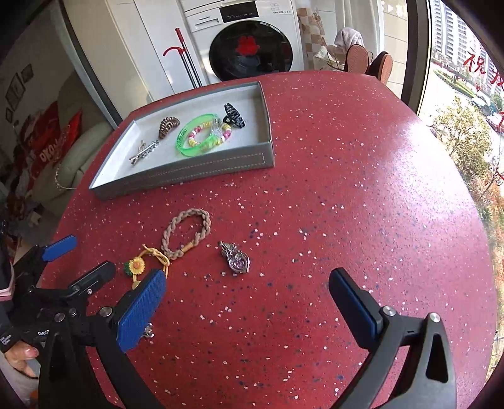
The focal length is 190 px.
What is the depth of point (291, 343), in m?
0.121
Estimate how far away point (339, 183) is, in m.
0.188
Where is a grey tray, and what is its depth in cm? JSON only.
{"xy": [188, 171], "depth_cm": 22.0}
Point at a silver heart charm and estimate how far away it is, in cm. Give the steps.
Pixel: (236, 259)
Endpoints: (228, 243), (245, 273)
Span in the image = sqrt((245 - 228)^2 + (273 - 243)^2) = 34 px
Physical span ≈ 3.1 cm
Distance = focal length * physical span / span in the image = 190 * 3.1 / 34 = 17.3 cm
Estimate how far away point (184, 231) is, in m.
0.197
